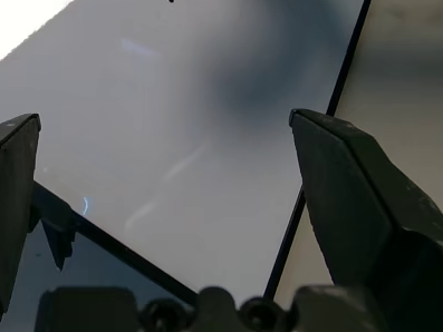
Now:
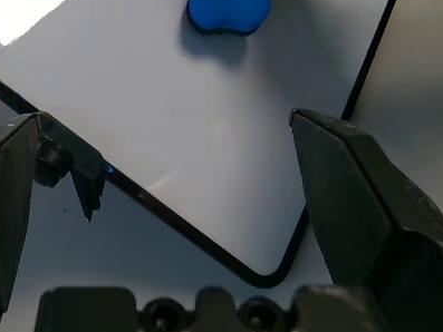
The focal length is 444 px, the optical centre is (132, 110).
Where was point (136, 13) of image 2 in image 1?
[109, 41]
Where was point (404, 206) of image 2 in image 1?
on the gripper
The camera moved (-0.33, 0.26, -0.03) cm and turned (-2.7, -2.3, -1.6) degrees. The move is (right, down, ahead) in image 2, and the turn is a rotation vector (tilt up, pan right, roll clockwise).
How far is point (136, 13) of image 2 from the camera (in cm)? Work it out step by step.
In image 1: (109, 41)
Lens distortion: small
Without the rotation = (109, 41) rotated by (2.7, 2.3, 1.6) degrees = (129, 19)
Disparity in x = 129 − 136 = -7 px, too small to triangulate
Depth ≈ 20.6 cm
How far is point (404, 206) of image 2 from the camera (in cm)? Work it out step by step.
In image 1: it moves with the camera, so can't triangulate
Depth ≈ 8.1 cm
